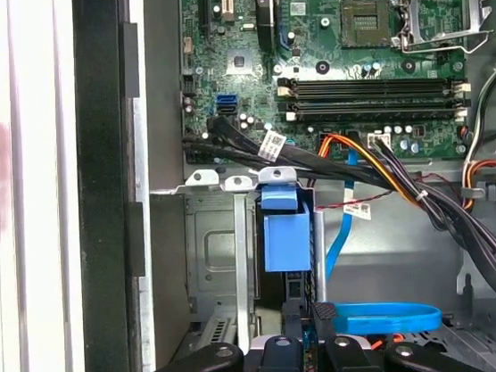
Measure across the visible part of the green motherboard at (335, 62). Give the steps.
Physical span ≈ 24.1 cm
Edges: (183, 62), (464, 62)
Span in pixels = 464 − 183 = 281 px
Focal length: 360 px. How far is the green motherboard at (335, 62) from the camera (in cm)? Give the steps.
Depth = focal length × physical span / span in pixels = 360 × 24.1 / 281 = 30.9 cm
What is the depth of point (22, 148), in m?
0.315
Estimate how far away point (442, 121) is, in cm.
30.5
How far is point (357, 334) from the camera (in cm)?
16.6
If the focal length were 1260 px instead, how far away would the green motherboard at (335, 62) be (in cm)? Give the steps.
Depth = focal length × physical span / span in pixels = 1260 × 24.1 / 281 = 108.1 cm
